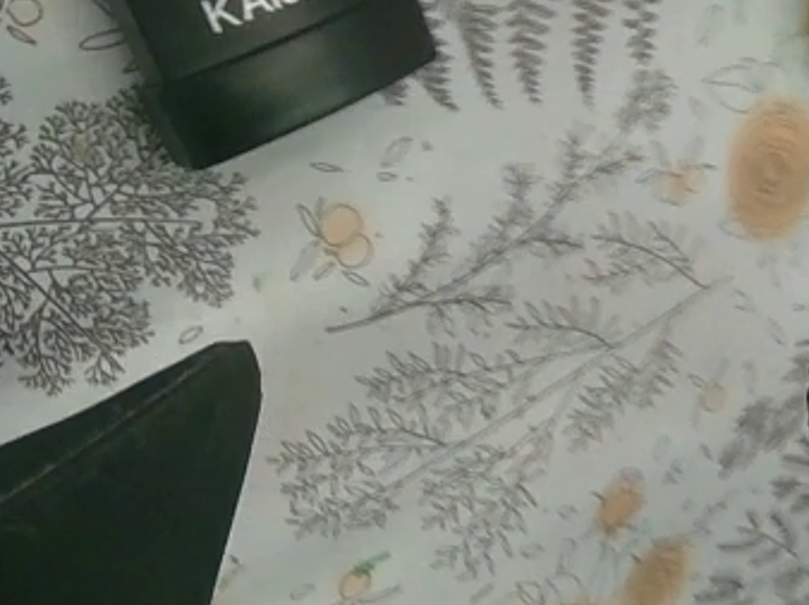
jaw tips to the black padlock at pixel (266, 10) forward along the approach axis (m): 0.062
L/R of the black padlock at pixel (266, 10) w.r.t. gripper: left
